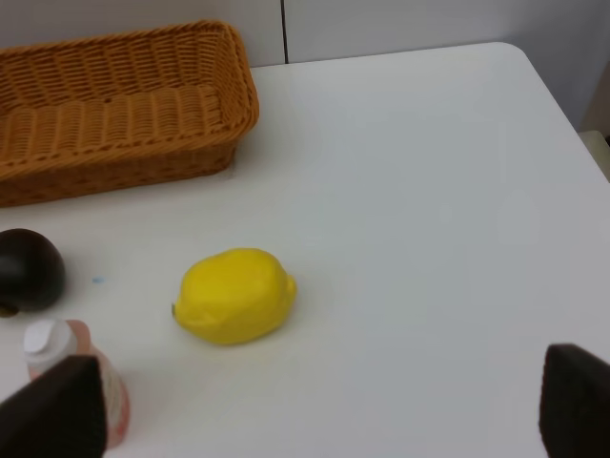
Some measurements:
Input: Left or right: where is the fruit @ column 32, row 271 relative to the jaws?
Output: Left.
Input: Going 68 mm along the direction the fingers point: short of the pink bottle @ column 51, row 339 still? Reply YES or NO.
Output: YES
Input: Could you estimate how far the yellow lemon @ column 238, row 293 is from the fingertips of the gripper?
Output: Approximately 27.7 cm.
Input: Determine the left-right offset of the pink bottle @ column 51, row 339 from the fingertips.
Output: Close to 13.9 cm to the left.
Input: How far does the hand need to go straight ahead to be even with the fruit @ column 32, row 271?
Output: Roughly 28.3 cm.
